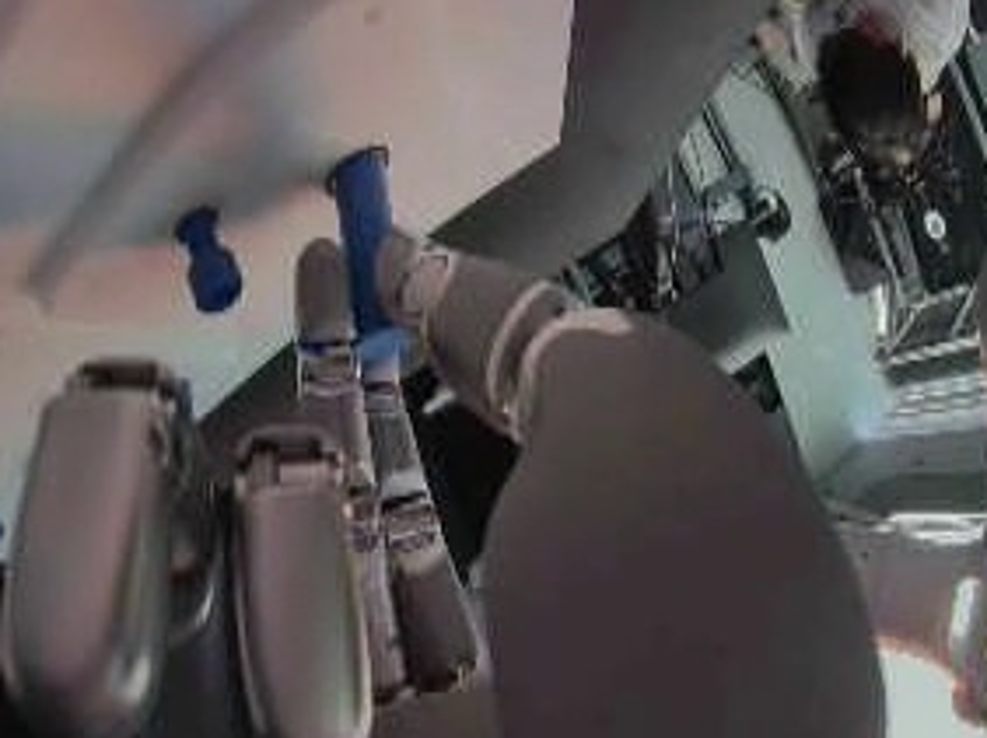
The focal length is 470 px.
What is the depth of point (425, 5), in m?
0.098
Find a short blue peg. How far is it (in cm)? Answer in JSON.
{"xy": [208, 257], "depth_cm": 10.1}
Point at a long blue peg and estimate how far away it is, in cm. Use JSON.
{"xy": [362, 236], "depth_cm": 12.5}
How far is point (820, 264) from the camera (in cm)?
257.9
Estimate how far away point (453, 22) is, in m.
0.110
